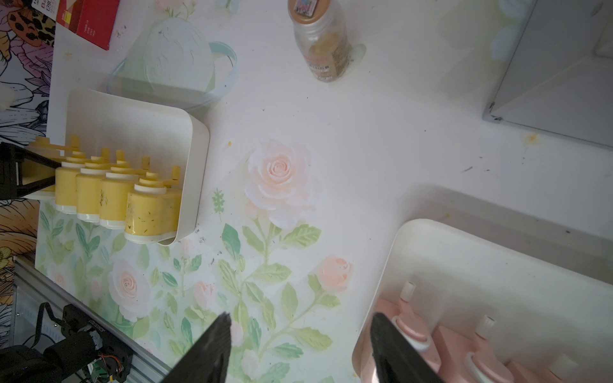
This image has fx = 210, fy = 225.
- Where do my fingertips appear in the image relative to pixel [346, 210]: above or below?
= below
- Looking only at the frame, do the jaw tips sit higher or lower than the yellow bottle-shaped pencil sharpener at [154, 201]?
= lower
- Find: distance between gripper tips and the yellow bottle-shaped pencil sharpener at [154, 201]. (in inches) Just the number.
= 10.5
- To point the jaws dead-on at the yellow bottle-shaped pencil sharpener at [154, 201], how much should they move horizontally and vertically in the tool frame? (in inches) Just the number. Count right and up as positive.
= [-7.5, -1.5]
